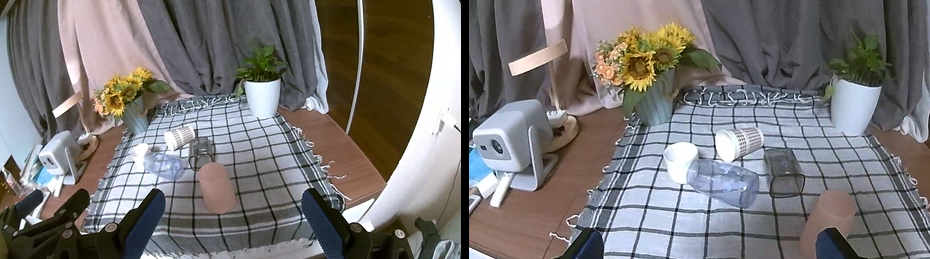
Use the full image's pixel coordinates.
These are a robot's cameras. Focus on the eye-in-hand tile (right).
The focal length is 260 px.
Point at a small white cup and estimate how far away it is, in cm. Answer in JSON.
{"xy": [681, 159], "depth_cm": 52.1}
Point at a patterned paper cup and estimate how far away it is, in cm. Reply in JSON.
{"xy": [738, 143], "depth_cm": 53.9}
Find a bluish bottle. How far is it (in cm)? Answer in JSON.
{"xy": [723, 181], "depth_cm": 43.9}
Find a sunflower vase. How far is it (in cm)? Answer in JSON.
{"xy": [653, 100], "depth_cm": 66.2}
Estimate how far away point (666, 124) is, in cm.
71.7
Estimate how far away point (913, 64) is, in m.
0.512
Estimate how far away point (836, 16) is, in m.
0.606
